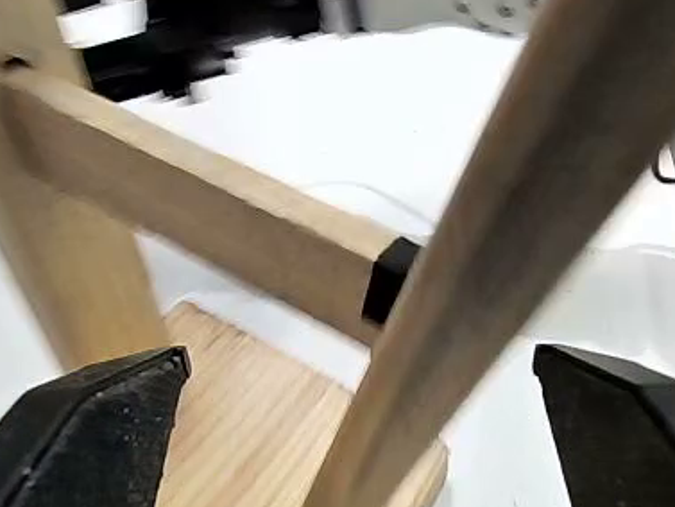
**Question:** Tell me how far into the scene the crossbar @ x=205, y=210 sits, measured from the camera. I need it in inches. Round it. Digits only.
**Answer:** 5

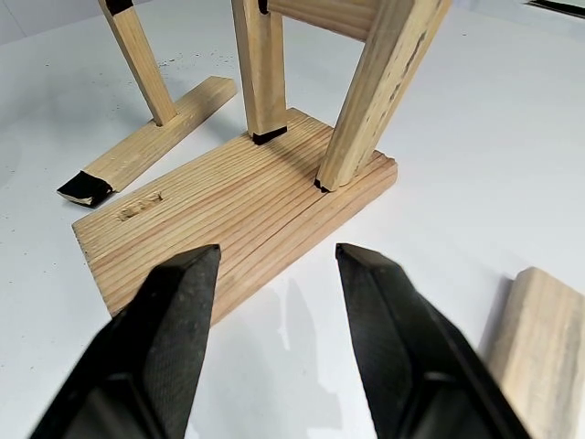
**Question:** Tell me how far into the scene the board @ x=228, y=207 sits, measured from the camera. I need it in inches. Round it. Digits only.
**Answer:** 8

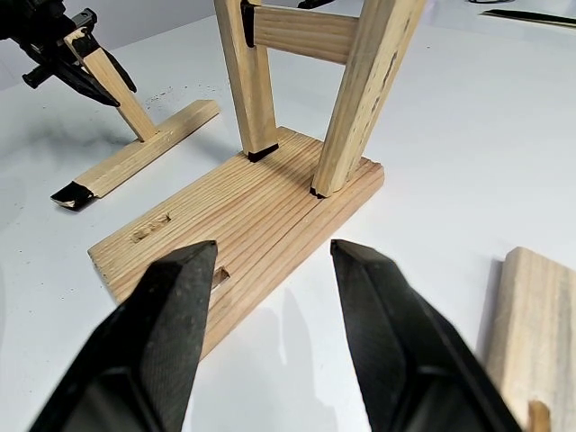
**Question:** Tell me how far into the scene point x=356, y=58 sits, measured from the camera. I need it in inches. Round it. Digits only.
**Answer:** 6

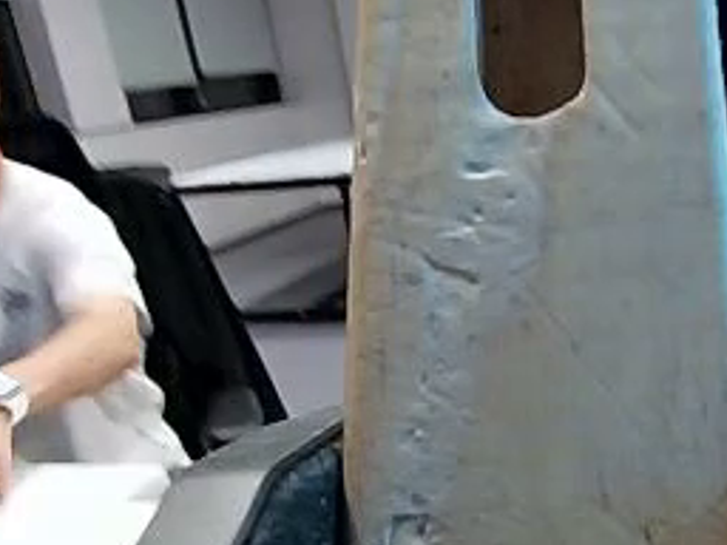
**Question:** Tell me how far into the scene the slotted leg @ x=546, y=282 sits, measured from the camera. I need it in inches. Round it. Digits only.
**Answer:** 3

